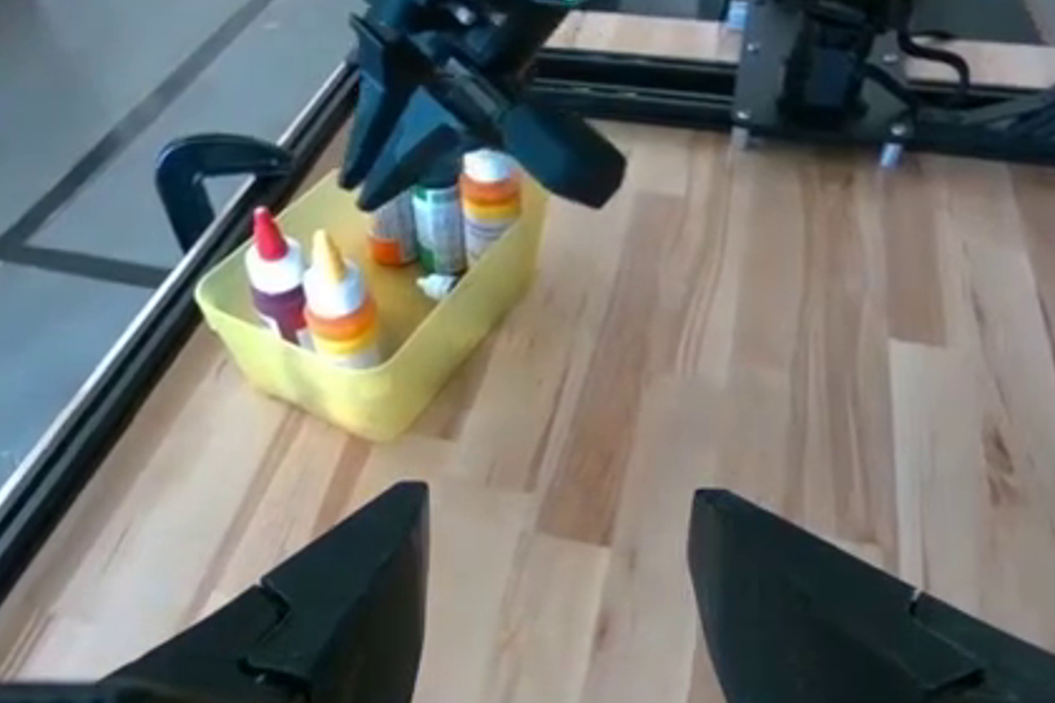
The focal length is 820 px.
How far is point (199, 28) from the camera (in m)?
2.787
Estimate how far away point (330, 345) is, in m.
0.398
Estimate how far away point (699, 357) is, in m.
0.475
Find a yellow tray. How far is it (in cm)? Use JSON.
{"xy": [375, 400], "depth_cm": 41.2}
